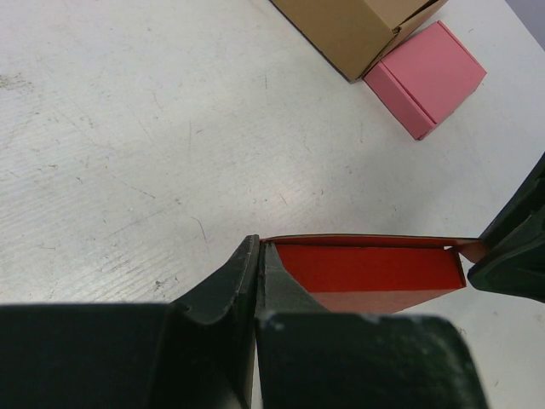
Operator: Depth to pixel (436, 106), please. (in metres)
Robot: Around 0.320 m.
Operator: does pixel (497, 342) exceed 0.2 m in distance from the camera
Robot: Yes.
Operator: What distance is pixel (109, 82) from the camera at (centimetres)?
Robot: It's about 24.5 cm away.
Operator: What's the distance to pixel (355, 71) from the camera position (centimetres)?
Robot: Roughly 31.5 cm from the viewpoint.
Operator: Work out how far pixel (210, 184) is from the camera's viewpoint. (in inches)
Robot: 9.7 in from the camera.
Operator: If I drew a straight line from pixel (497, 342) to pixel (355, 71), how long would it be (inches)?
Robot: About 10.9 in, straight-line.
